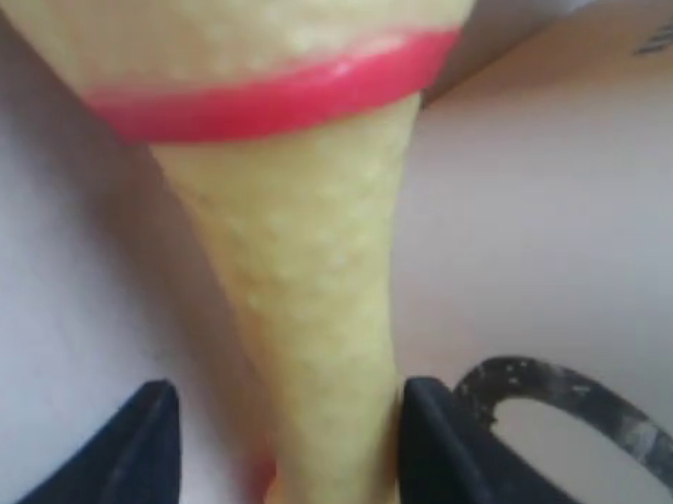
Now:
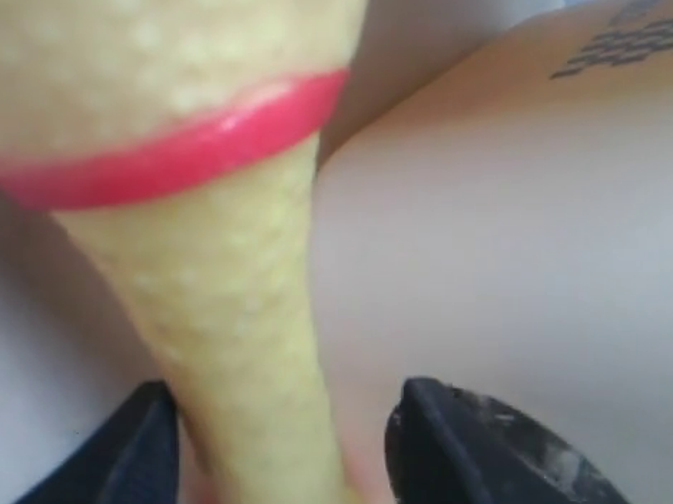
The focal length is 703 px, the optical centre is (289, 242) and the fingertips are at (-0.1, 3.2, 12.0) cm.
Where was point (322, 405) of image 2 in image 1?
[389, 373]
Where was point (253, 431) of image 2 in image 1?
[321, 389]
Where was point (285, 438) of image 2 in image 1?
[350, 401]
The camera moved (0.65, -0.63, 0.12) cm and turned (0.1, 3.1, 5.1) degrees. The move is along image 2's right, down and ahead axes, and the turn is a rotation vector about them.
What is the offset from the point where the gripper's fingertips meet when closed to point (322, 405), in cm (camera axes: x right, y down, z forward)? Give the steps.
In image 1: (389, 373)
Lens distortion: small
Without the rotation = (389, 373) rotated by (-0.1, -3.1, -5.1) degrees = (362, 366)
Parallax in x = 362 - 322 = 40 px
Pixels from centre = 362 - 289 = 73 px
Depth = (focal length × move right - pixels from centre × move ahead) / parallax = (703 × 0.65 - 73 × 0.12) / 40 = (456.95 - 8.76) / 40 = 448.19 / 40 = 11.2 cm
Right of the camera = (x - centre x) × depth / focal length = (322 - 289) × 11.2 / 703 = 0.5 cm
Down from the camera = (y - centre y) × depth / focal length = (405 - 242) × 11.2 / 703 = 2.6 cm
Offset = (right, down, depth) - fingertips = (0.5, 2.6, 11.2) - (-0.1, 3.2, 12.0) = (0.6, -0.6, -0.8) cm
Is that point where the fingertips would close? yes
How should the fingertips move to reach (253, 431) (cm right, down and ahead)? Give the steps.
In image 1: (321, 389)
Lens distortion: small
Without the rotation = (321, 389) rotated by (-0.1, -3.1, -5.1) degrees = (296, 388)
Parallax in x = 296 - 253 = 43 px
Pixels from centre = 296 - 289 = 7 px
Depth = (focal length × move right - pixels from centre × move ahead) / parallax = (703 × 0.65 - 7 × 0.12) / 43 = (456.95 - 0.84) / 43 = 456.11 / 43 = 10.6 cm
Right of the camera = (x - centre x) × depth / focal length = (253 - 289) × 10.6 / 703 = -0.5 cm
Down from the camera = (y - centre y) × depth / focal length = (431 - 242) × 10.6 / 703 = 2.8 cm
Offset = (right, down, depth) - fingertips = (-0.5, 2.8, 10.6) - (-0.1, 3.2, 12.0) = (-0.4, -0.4, -1.4) cm
Is that point where the fingertips would close? yes
